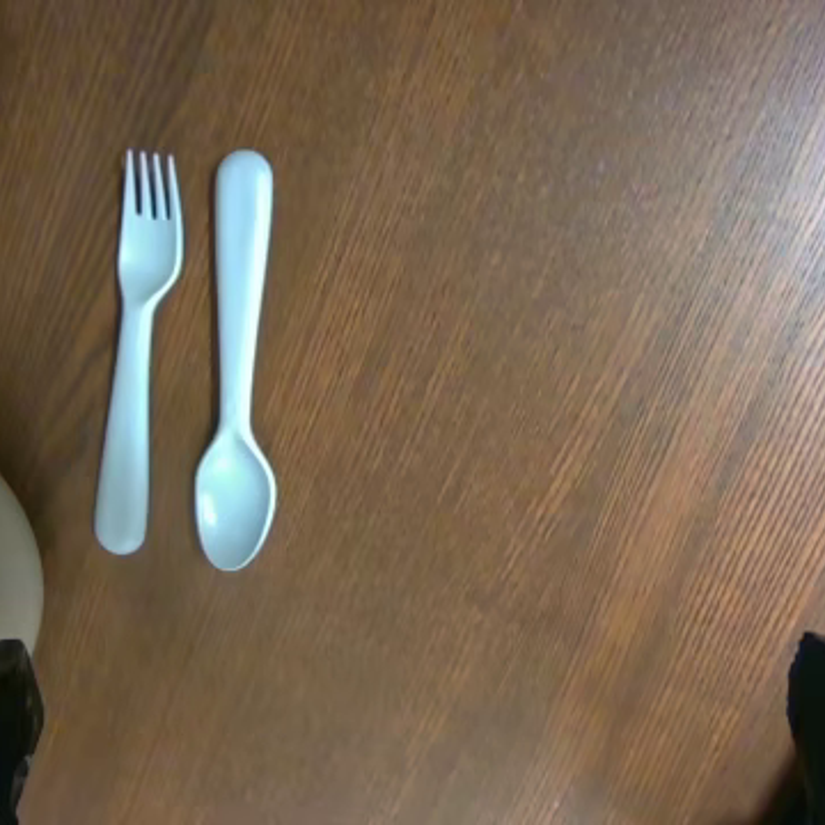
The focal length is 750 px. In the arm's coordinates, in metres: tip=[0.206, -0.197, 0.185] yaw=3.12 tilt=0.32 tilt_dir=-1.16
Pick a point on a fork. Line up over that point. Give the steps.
Fork: at (150, 260)
Where the gripper would land: (465, 429)
Offset right in the picture ≈ -0.123 m
Offset up in the picture ≈ 0.064 m
Picture right, in the arm's axes = (cos(yaw), sin(yaw)) = (cos(3.12), sin(3.12)) = (-1.000, 0.022)
Picture up, in the arm's axes = (-sin(yaw), cos(yaw)) = (-0.022, -1.000)
Move = offset right · picture right + offset up · picture up = -0.123 · (-1.000, 0.022) + 0.064 · (-0.022, -1.000) = (0.122, -0.067) m
New position = tip + move = (0.206, -0.197) + (0.122, -0.067) = (0.328, -0.264) m
Distance to move = √(0.122² + (-0.067)²) = 0.139 m
Lined up before the move (within 0.02 m)? 0.139 ≥ 0.02, so no
